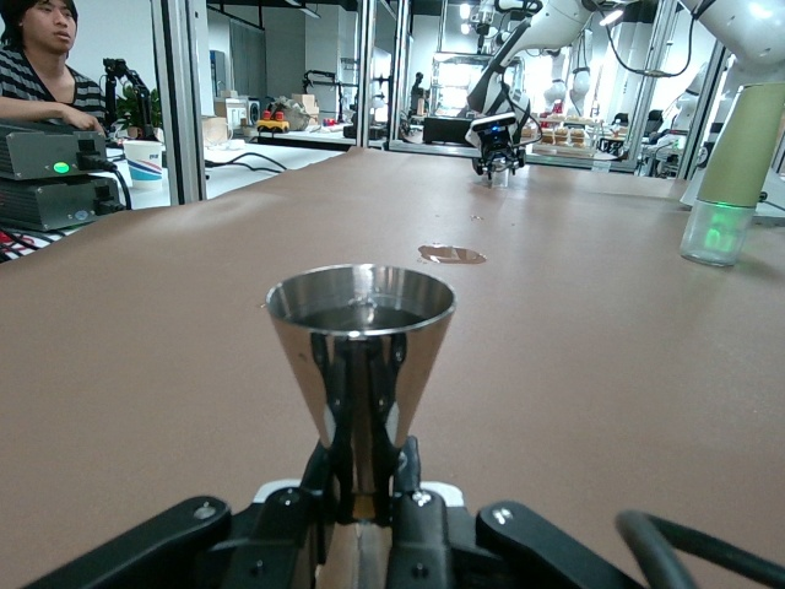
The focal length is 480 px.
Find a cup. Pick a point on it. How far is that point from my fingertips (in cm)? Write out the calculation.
Where the fingertips would meet: pixel (366, 479), depth ≈ 16.4 cm
Cup: pixel (142, 153), depth ≈ 89.0 cm
Forward = object depth - fingertip depth = 89.0 - 16.4 = 72.6 cm
Right of the fingertips ≈ -46.7 cm
Down from the fingertips ≈ -33.7 cm
Straight-line distance = √(forward² + right² + down²) = √(72.6² + (-46.7)² + (-33.7)²) = 92.7 cm
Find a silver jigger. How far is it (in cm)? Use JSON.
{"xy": [369, 340], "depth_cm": 9.6}
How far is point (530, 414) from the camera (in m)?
0.299
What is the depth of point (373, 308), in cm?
13.6
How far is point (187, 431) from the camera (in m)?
0.260
